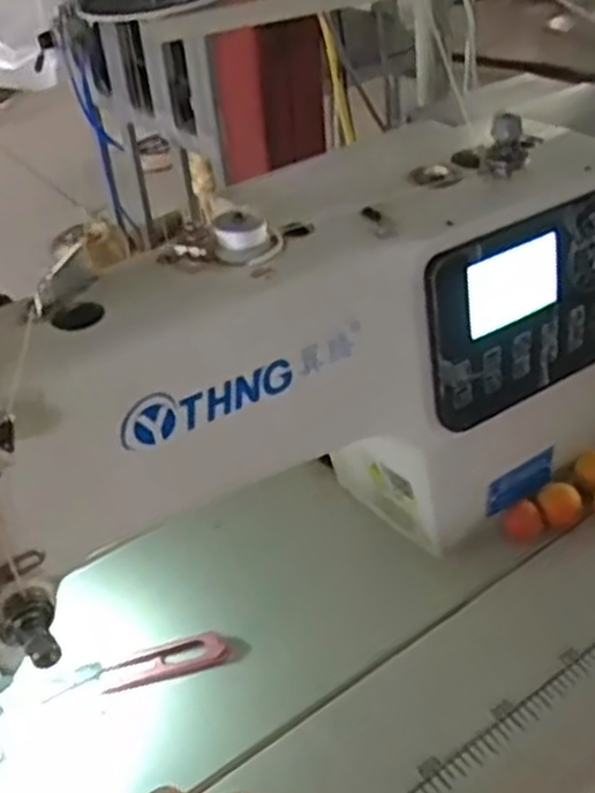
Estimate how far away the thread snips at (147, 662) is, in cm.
50.7
